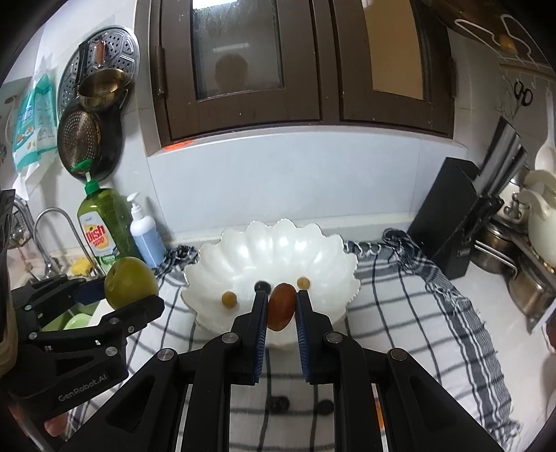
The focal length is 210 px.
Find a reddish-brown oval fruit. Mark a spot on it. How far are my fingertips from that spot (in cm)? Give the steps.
Where the fingertips would meet: at (283, 298), depth: about 12.9 cm
Reddish-brown oval fruit: at (280, 306), depth: about 11.8 cm
Forward = object depth - fingertip depth = 11.8 - 12.9 = -1.1 cm
Right of the fingertips: about -0.1 cm
Down from the fingertips: about 0.2 cm
Straight-line distance = sqrt(forward^2 + right^2 + down^2) = sqrt((-1.1)^2 + (-0.1)^2 + 0.2^2) = 1.1 cm
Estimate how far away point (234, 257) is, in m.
0.419
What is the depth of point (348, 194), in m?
0.435
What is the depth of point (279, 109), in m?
0.389
